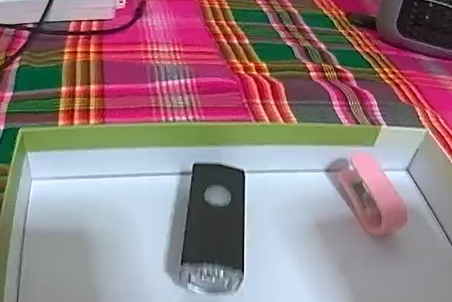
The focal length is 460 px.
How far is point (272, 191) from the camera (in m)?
0.257
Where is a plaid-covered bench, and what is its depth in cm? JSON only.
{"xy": [205, 72], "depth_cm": 33.8}
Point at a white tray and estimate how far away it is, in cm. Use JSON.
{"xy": [441, 214], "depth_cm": 25.8}
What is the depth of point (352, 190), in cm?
25.5
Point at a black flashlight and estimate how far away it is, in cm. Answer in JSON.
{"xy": [212, 225], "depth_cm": 20.6}
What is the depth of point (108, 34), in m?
0.366
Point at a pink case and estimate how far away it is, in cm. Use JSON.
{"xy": [370, 195], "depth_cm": 24.7}
